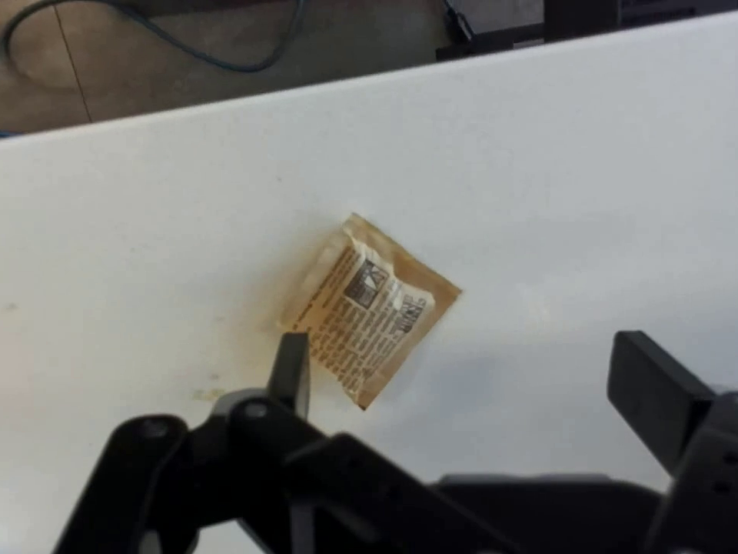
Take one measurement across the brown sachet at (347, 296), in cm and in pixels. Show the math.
Real span ~ 4.8 cm
Edge pixels: (308, 264), (412, 350)
Span in pixels = sqrt((412 - 308)**2 + (350 - 264)**2) = 135 px
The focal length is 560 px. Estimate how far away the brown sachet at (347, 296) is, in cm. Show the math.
Distance = focal length * real span / span in pixels = 560 * 4.8 / 135 = 19.9 cm
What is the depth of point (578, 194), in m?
0.18
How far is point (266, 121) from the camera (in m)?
0.18
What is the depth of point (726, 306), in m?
0.20
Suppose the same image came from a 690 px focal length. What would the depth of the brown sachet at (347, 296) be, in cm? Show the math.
Distance = focal length * real span / span in pixels = 690 * 4.8 / 135 = 24.5 cm
